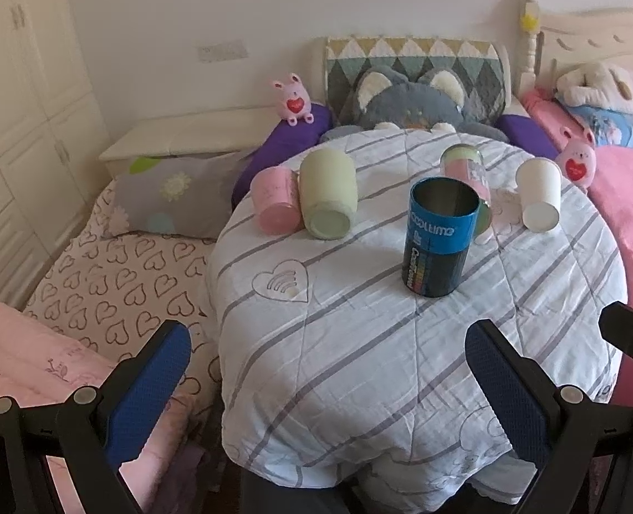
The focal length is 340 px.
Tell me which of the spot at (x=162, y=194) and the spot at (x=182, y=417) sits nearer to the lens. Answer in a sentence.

Checking the spot at (x=162, y=194) against the spot at (x=182, y=417), the one with less depth is the spot at (x=182, y=417).

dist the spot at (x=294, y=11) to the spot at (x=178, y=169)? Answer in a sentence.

Taking depth into account, the spot at (x=294, y=11) and the spot at (x=178, y=169) are 0.808 metres apart.

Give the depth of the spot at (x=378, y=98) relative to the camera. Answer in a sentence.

The distance from the camera to the spot at (x=378, y=98) is 1.025 metres.

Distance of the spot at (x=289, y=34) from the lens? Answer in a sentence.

From the viewpoint of this photo, the spot at (x=289, y=34) is 1.221 metres away.

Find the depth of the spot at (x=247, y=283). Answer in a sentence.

The camera is separated from the spot at (x=247, y=283) by 0.384 metres.

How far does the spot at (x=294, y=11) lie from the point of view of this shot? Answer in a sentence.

The range from the camera to the spot at (x=294, y=11) is 1.144 metres.

